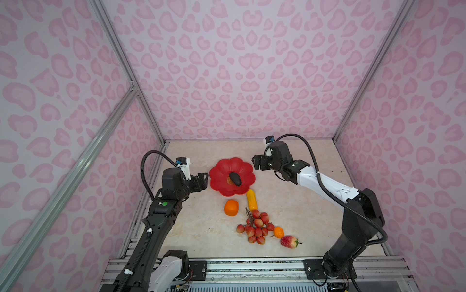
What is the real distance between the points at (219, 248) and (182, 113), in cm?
77.7
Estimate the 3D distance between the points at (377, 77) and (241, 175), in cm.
84.0
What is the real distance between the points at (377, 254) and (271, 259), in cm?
46.4
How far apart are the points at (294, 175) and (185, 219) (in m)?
0.594
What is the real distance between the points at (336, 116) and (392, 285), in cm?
86.5
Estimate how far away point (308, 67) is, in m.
0.913
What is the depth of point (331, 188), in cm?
51.8
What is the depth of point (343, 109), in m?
1.096
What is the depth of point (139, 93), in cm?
96.2
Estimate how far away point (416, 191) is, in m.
0.725
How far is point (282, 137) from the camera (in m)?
0.754
